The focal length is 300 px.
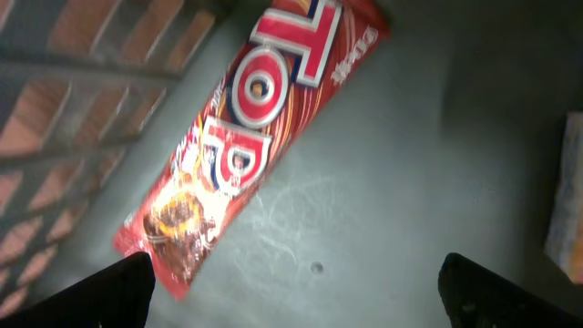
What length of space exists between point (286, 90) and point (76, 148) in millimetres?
80

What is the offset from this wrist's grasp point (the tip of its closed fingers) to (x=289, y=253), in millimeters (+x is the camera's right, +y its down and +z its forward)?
(-2, 15, 68)

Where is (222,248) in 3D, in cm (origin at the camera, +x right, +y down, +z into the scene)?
(-4.0, 4.7, 16.6)

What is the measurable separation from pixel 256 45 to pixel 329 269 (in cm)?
12.0

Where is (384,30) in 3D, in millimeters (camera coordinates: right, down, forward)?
(37, -55, 121)

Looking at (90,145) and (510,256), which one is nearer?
(90,145)

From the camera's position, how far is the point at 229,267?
170mm

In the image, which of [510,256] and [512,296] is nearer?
[512,296]

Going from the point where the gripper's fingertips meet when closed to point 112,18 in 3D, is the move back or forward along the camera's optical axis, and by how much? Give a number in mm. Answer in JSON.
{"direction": "back", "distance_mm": 19}

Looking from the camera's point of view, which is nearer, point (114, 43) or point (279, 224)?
point (114, 43)

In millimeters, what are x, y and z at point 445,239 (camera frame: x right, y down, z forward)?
(77, 38, 150)

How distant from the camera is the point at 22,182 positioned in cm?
9.5

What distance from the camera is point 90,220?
0.530 ft

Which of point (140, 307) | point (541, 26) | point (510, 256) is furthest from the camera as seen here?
point (510, 256)

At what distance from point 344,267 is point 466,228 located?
65mm

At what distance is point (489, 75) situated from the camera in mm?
127

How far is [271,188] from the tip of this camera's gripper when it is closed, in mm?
62

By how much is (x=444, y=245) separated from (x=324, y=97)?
3.89 inches

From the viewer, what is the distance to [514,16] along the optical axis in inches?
4.73

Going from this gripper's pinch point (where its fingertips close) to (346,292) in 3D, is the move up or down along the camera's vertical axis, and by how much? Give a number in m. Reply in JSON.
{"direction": "down", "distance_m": 0.039}

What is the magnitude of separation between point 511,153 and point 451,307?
0.280ft

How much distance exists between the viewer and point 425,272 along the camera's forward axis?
15.7 centimetres

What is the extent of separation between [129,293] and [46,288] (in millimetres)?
144

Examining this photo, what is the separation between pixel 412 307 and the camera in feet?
0.536

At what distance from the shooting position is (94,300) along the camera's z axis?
0.238 ft

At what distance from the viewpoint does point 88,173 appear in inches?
4.95

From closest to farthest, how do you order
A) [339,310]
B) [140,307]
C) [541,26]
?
[140,307] < [541,26] < [339,310]
